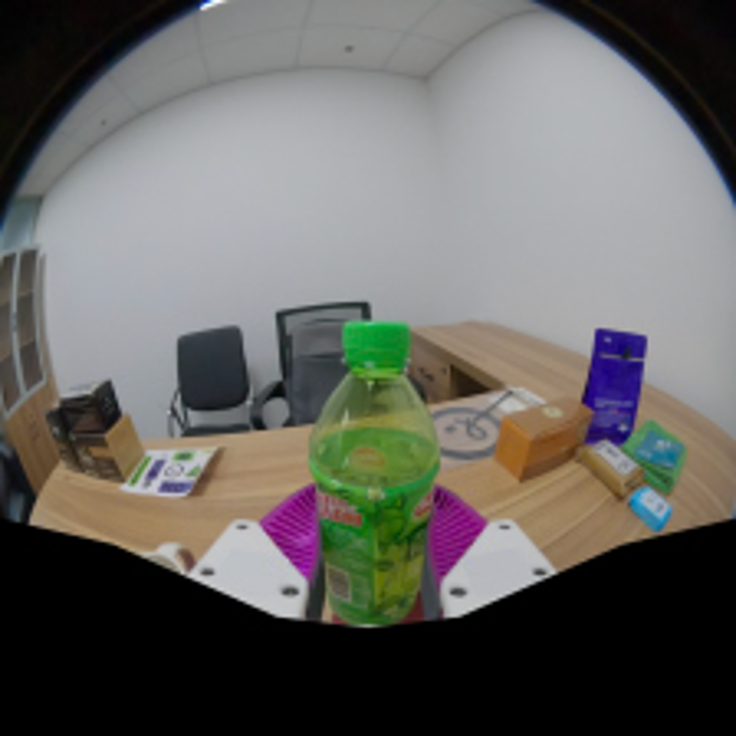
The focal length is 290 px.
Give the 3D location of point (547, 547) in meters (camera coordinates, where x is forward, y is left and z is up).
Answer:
(0.214, -0.190, -0.194)

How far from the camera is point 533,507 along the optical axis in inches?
10.91

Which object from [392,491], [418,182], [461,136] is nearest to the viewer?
[392,491]

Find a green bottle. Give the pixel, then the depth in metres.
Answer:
(376, 478), 0.090 metres

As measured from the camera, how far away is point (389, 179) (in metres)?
1.393

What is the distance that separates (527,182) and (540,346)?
2.323 feet

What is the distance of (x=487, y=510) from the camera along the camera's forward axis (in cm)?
29.1

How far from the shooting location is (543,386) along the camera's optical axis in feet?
1.986

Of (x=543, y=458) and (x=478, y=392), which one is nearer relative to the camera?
(x=543, y=458)

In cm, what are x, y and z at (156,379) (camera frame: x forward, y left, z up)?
(138.2, 129.9, -8.0)

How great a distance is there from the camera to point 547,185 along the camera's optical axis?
788 mm

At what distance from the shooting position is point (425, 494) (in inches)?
3.79

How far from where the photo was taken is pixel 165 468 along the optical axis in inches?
14.89

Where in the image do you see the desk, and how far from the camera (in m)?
(231,494), 0.338 m

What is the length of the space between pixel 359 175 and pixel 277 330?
0.995m

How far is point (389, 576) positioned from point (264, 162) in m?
1.750

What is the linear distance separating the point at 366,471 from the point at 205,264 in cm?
161.1

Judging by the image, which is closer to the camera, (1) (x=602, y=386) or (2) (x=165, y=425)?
(1) (x=602, y=386)

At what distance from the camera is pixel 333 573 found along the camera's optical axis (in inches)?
4.16
